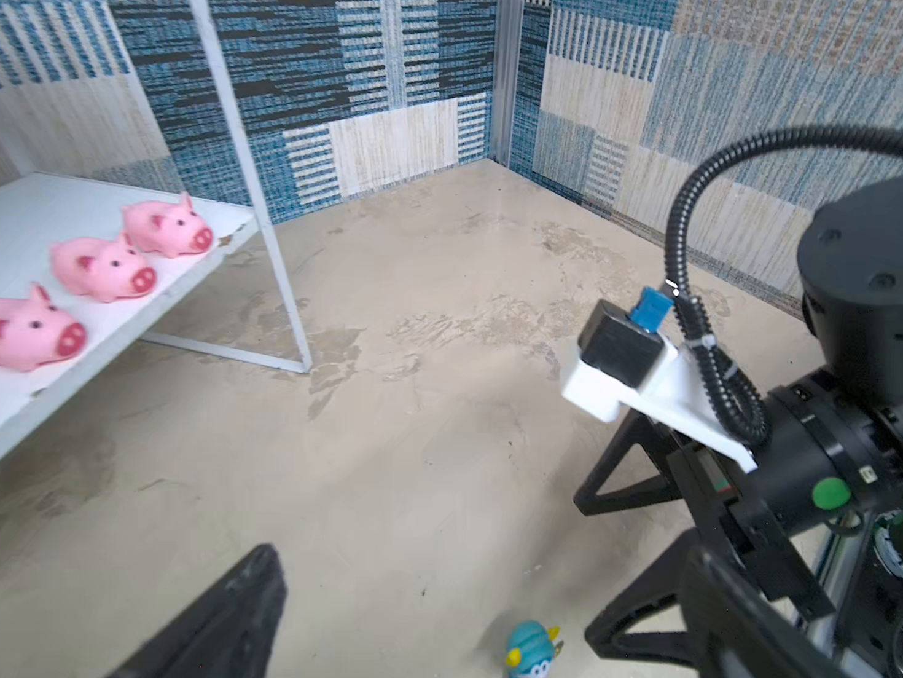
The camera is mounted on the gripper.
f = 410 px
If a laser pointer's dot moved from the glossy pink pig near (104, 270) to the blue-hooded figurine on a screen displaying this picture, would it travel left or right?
Right.

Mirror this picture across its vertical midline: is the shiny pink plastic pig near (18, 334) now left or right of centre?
Right.

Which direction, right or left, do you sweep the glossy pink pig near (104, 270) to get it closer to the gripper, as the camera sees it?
Right.

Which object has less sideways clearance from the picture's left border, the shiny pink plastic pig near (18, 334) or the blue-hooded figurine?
The shiny pink plastic pig.

